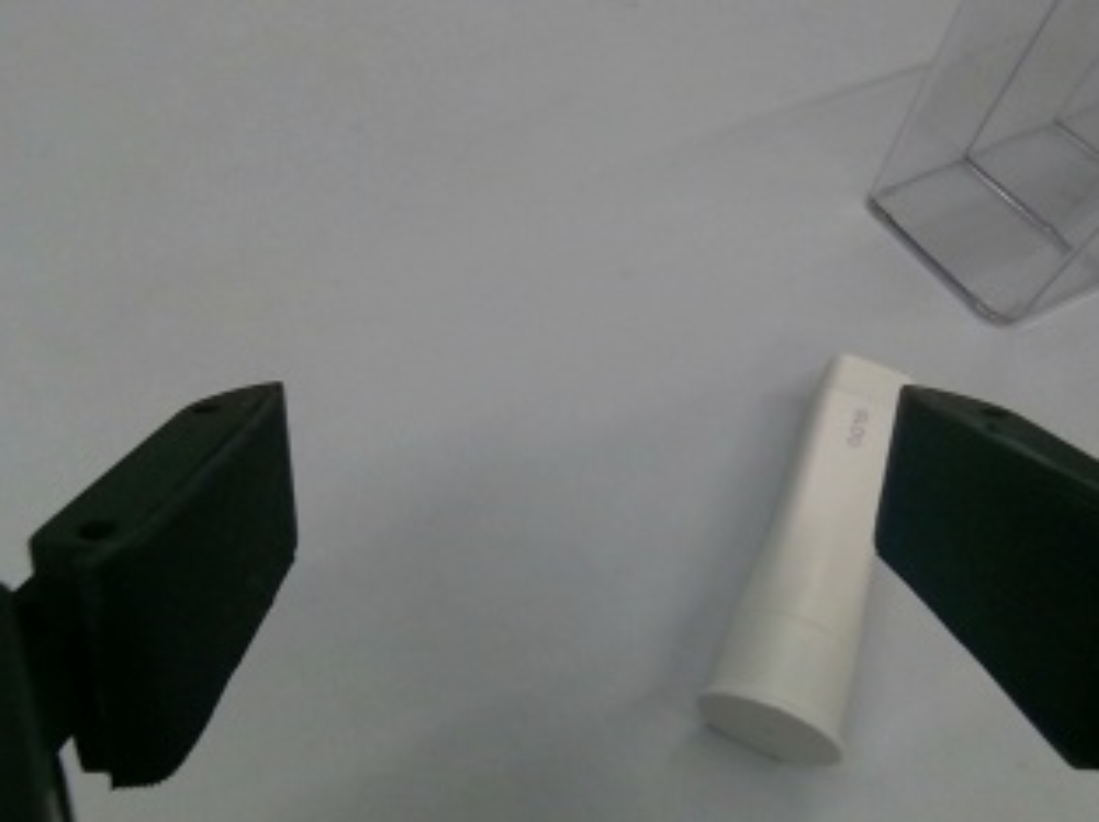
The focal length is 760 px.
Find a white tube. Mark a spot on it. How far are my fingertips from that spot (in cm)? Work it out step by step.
Where the fingertips would meet: at (604, 470), depth ~ 11.4 cm
White tube: at (771, 701), depth ~ 13.5 cm
Forward = object depth - fingertip depth = 13.5 - 11.4 = 2.1 cm
Right of the fingertips ~ 3.2 cm
Down from the fingertips ~ 4.3 cm
Straight-line distance = sqrt(forward**2 + right**2 + down**2) = sqrt(2.1**2 + 3.2**2 + 4.3**2) = 5.8 cm
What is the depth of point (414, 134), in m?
0.25
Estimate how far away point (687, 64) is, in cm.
27.4
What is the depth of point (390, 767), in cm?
15.1
